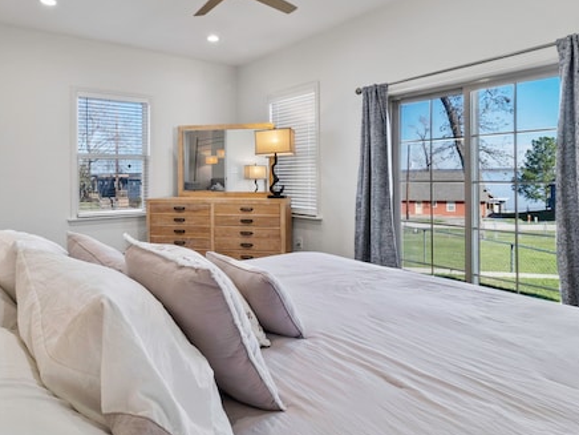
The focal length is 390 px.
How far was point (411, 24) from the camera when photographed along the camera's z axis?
11.3 feet

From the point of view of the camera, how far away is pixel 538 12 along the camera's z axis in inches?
109

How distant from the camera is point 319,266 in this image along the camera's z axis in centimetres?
231

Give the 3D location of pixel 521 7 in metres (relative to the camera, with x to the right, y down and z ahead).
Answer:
(1.58, -1.46, 2.83)

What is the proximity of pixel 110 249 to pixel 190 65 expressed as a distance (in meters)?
4.07

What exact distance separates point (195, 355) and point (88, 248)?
80 centimetres

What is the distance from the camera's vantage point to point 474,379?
114 cm

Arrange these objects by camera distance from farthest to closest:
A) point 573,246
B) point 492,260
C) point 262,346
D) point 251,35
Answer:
point 251,35, point 492,260, point 573,246, point 262,346

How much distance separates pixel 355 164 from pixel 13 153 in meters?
3.44

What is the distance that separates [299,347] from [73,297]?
77 centimetres

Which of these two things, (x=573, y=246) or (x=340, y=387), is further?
(x=573, y=246)

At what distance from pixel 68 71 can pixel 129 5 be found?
1184mm

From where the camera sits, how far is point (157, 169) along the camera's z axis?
471cm

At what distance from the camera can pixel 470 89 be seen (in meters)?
3.24

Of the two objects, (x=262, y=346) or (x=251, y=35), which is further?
(x=251, y=35)

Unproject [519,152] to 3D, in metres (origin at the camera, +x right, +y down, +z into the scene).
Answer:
(1.67, -0.49, 3.07)

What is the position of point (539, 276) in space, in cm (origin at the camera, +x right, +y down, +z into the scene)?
(177, 41, 306)

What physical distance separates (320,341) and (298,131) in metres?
3.53

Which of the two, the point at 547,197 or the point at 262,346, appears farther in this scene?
the point at 547,197

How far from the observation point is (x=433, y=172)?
3595 millimetres

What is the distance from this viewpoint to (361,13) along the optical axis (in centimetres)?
376

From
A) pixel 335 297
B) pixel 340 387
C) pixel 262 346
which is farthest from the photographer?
pixel 335 297

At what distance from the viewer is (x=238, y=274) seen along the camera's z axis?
1383mm
